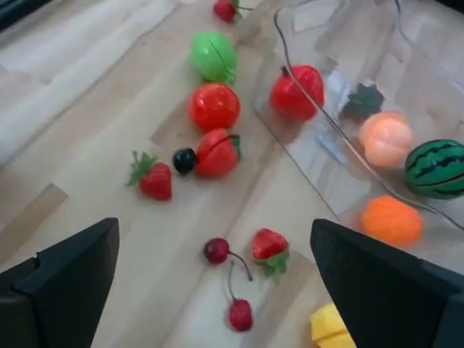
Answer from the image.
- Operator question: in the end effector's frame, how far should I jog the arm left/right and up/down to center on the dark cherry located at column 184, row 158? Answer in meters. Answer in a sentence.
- It's 0.01 metres left and 0.03 metres down in the gripper's frame.
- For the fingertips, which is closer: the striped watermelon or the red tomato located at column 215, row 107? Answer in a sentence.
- Of the striped watermelon and the red tomato located at column 215, row 107, the fingers are closer to the red tomato.
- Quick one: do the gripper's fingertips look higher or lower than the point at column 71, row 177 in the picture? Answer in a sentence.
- The gripper's fingertips are lower in the picture.
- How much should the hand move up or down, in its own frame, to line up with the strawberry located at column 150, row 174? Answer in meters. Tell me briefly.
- The gripper should go 0.04 metres down.
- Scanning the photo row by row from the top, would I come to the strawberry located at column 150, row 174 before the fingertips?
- Yes.
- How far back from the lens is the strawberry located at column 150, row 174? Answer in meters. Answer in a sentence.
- In this image, the depth of the strawberry located at column 150, row 174 is roughly 0.29 metres.
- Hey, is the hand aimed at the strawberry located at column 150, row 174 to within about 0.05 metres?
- no
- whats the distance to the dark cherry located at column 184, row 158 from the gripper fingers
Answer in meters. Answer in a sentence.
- Right now, the dark cherry located at column 184, row 158 is 0.20 metres from the gripper tips.
